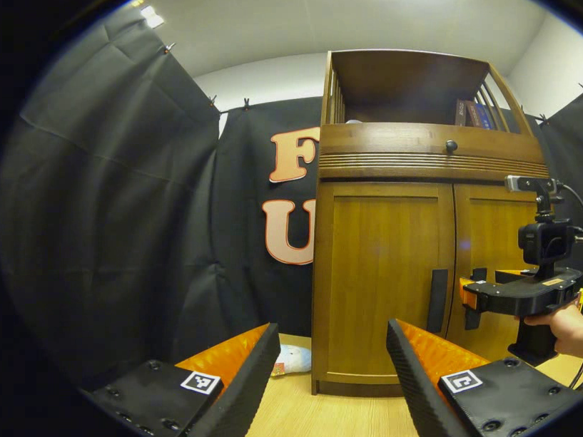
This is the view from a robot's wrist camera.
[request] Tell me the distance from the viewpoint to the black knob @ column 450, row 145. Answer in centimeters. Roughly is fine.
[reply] 37 cm
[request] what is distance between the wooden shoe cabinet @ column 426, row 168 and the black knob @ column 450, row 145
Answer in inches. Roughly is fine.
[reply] 3 in
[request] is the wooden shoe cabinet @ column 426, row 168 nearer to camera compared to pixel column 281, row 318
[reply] yes
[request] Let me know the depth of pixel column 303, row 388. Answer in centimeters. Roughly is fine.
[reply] 48 cm
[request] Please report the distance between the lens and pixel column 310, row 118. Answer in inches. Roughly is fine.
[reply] 44 in
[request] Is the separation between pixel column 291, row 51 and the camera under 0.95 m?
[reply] no
